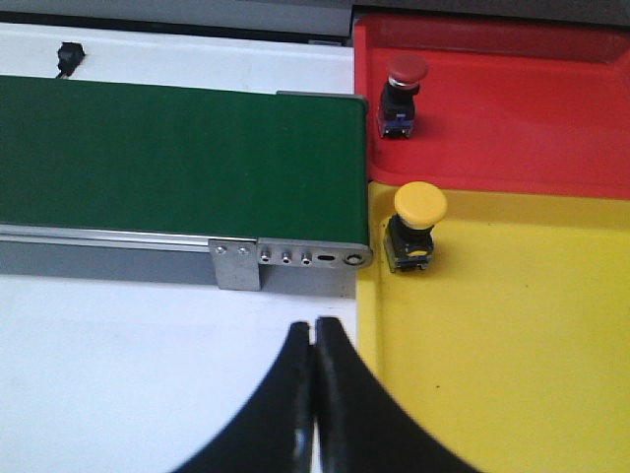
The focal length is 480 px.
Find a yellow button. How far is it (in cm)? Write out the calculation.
Pixel: (420, 206)
Edge pixels: (406, 184), (435, 223)
Apparent size = √((435 − 406)² + (223 − 184)²) = 49 px
Physical size ≈ 3.6 cm
Distance = focal length × physical size / apparent size = 480 × 3.6 / 49 = 35.3 cm
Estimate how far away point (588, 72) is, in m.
0.55
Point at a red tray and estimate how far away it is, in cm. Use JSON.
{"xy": [524, 102], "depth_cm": 51.7}
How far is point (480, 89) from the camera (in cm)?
52.9
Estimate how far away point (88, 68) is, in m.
0.53
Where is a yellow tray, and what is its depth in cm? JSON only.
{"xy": [499, 345], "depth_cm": 36.0}
